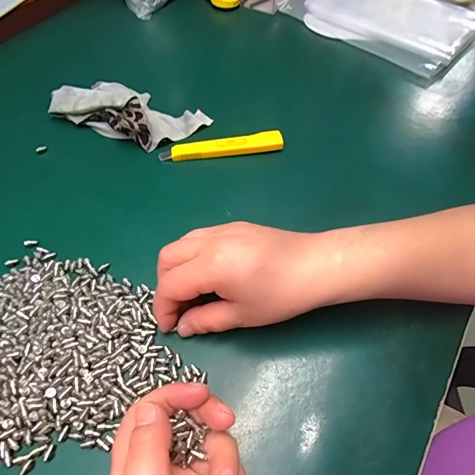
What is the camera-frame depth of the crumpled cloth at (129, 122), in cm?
39.8
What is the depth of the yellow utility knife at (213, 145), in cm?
38.5
